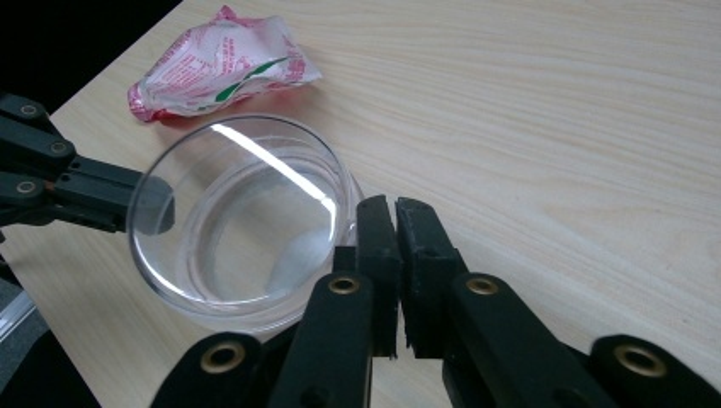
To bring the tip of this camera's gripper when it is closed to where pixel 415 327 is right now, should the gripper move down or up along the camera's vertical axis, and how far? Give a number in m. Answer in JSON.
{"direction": "down", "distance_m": 0.019}

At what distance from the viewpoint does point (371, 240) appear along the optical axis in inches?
3.23

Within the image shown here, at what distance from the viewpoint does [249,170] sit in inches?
6.45

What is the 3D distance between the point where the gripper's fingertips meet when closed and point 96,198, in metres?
0.12

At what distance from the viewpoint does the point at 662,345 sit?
0.551 feet

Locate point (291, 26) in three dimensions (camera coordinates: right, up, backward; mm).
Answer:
(-70, 183, -379)

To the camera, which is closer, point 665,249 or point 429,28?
point 665,249

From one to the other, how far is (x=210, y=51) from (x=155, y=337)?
22.8cm

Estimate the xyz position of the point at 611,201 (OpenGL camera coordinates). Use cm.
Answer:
(14.1, 0.1, -20.6)

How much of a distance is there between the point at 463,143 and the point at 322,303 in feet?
0.69

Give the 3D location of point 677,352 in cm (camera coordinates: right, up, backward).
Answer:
(14.3, -6.7, -16.5)

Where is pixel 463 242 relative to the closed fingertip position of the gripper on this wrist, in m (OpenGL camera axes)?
(0.052, -0.016, -0.105)

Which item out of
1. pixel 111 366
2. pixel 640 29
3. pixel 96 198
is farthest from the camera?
pixel 640 29

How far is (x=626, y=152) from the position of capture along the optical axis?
21.9cm

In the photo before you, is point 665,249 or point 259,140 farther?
point 665,249

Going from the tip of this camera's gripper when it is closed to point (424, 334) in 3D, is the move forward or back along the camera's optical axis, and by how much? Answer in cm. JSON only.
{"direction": "back", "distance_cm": 3.5}

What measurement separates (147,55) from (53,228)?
0.23m

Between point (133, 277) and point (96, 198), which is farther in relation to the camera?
point (133, 277)

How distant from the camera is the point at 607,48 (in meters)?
0.26

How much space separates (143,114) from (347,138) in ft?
0.70

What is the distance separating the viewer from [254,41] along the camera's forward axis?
28.8 centimetres

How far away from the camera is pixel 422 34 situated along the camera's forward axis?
1.047 feet

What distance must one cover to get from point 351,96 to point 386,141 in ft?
0.20

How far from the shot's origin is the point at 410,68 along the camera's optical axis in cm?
30.2

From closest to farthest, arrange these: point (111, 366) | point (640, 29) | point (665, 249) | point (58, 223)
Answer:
point (665, 249), point (111, 366), point (640, 29), point (58, 223)

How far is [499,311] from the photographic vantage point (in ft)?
0.20

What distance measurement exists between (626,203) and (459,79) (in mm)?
143
